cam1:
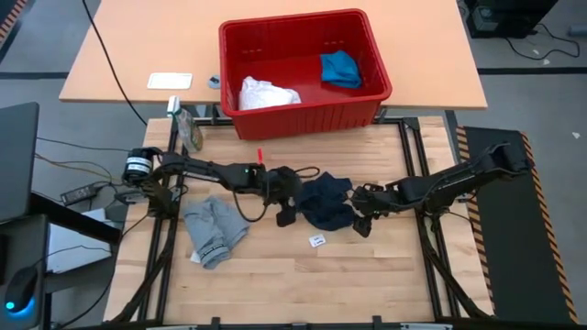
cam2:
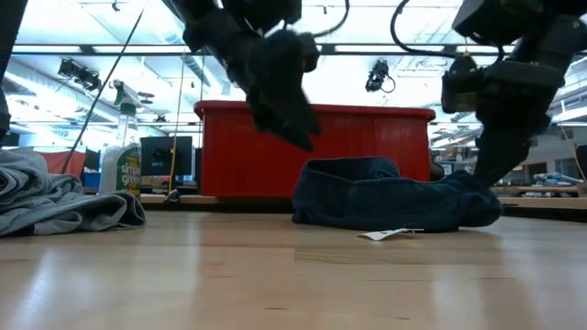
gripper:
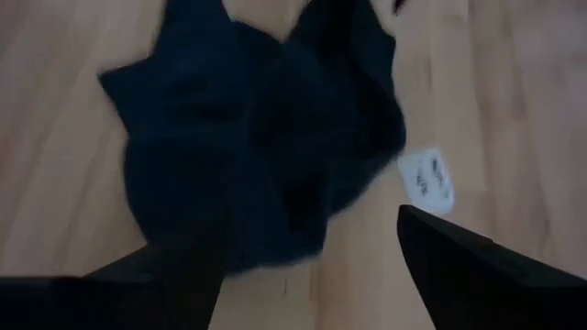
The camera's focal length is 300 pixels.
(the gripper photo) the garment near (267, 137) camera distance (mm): 219
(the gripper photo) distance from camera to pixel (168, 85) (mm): 225
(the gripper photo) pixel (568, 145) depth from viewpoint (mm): 262
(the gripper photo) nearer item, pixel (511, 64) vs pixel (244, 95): pixel (244, 95)
